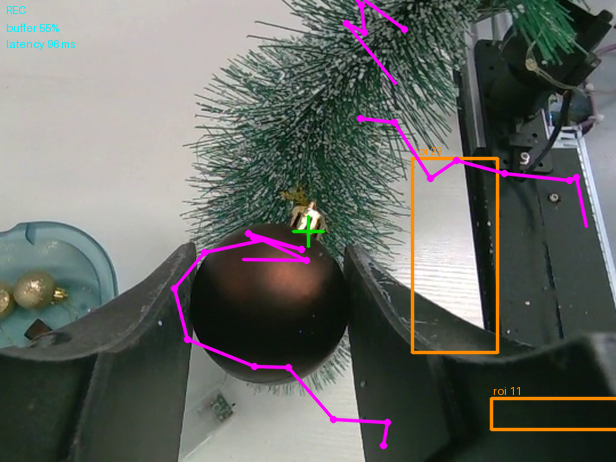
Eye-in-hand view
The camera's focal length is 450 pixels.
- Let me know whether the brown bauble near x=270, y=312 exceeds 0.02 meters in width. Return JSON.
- {"estimate": true}
